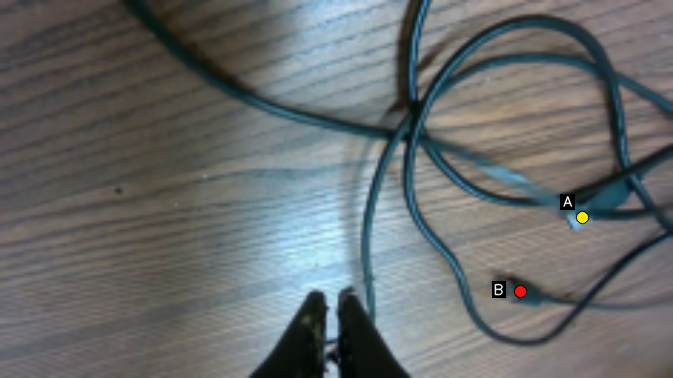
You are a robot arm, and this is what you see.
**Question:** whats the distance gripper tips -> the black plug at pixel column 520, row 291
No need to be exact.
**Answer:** Close to 180 mm.

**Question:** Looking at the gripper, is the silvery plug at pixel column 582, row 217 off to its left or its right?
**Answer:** Should be right.

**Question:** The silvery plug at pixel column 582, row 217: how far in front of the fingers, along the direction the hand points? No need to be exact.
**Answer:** 112 mm.

